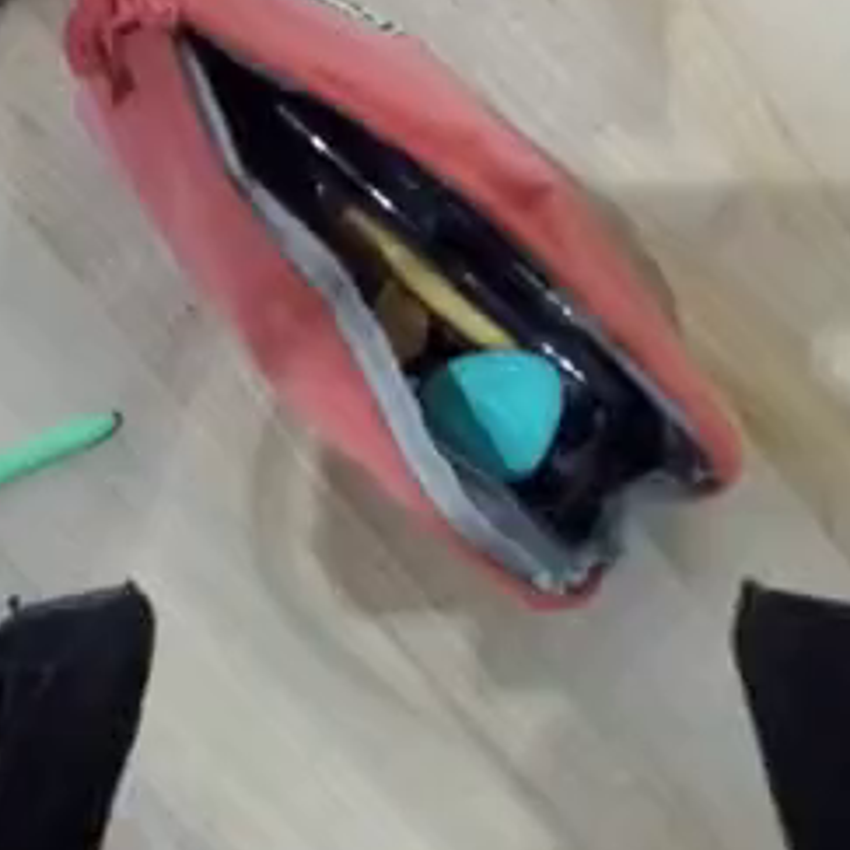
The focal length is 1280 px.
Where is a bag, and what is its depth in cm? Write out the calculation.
Location: (302, 274)
Edge pixels: (246, 342), (507, 119)
Size in the image = sqrt((507 - 246)^2 + (342 - 119)^2) = 343 px
Real size ≈ 8.9 cm
Distance from the camera = focal length * real size / size in the image = 1280 * 8.9 / 343 = 33.2 cm
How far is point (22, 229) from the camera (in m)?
0.411
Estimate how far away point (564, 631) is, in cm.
43.1
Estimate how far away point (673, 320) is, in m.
0.404
